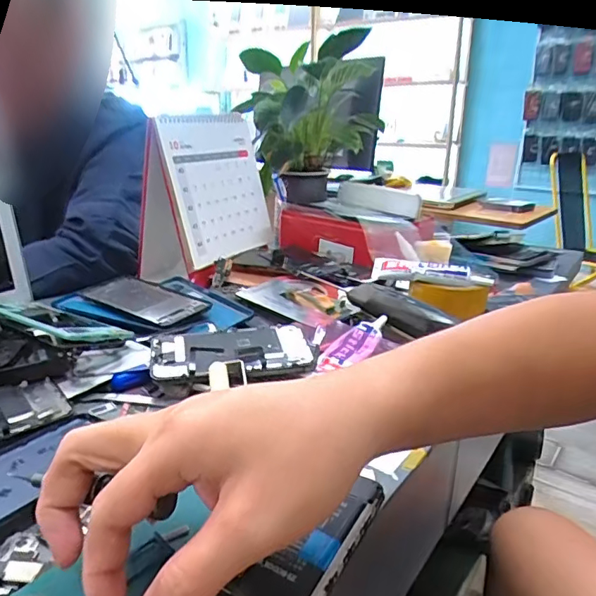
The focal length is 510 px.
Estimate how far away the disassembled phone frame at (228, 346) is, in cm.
47.2
